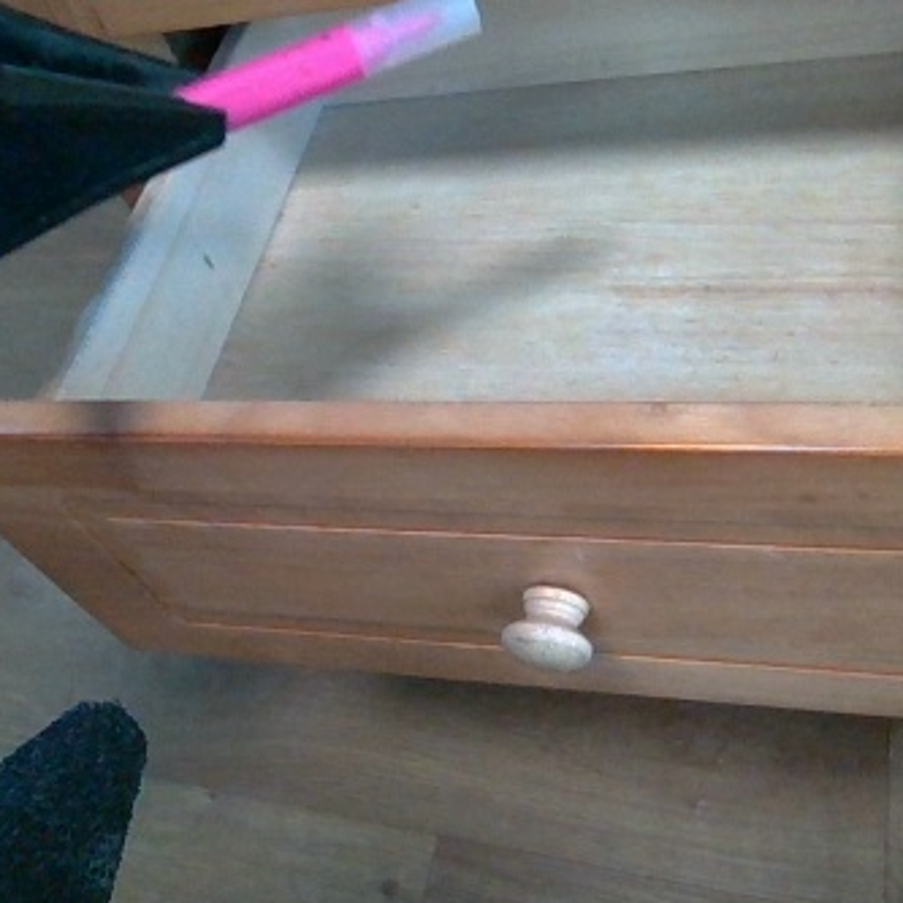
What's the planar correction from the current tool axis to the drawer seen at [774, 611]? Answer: right 8.0cm; down 10.6cm
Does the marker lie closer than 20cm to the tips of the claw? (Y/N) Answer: N
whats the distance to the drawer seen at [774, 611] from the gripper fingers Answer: 21.0cm
